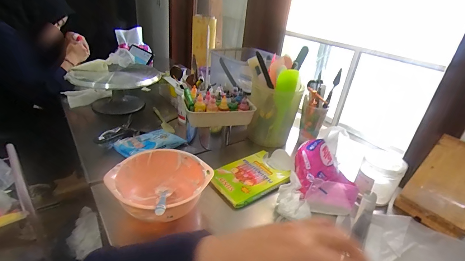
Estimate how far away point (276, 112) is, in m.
0.722
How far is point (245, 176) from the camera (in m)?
0.631
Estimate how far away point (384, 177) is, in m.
0.557
